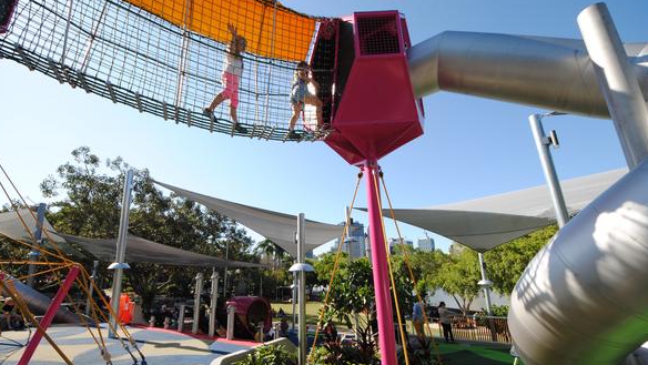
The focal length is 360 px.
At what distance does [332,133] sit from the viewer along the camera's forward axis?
15.5 feet

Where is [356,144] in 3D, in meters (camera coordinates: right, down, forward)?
(0.43, -0.51, 4.83)

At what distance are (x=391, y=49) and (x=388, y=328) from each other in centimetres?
335

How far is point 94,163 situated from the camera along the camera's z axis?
80.3 feet

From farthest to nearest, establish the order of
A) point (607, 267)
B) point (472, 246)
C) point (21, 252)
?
point (21, 252)
point (472, 246)
point (607, 267)

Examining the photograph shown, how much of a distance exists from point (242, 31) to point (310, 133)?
5.40ft

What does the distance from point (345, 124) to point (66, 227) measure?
982 inches

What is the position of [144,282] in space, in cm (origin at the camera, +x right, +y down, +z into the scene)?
(-1295, 719, 2552)

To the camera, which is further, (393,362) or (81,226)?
(81,226)

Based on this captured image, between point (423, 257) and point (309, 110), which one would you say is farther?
point (423, 257)

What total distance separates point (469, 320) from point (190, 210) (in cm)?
2165

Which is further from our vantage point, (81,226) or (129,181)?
(81,226)

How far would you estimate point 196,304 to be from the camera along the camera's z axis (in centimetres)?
1041

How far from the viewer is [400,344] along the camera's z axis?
9.76 meters

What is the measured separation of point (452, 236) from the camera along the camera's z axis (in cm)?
1261

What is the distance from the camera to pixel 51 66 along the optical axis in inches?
109

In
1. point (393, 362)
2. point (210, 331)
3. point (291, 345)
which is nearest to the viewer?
point (393, 362)

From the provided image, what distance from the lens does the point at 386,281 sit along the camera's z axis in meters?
4.52

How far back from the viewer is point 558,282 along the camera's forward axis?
235 cm

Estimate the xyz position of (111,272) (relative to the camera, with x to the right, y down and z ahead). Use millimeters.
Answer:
(-15898, 6705, 26334)

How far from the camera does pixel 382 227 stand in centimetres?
469

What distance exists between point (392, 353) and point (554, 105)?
3.13m

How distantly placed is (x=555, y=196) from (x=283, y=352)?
6.35 m
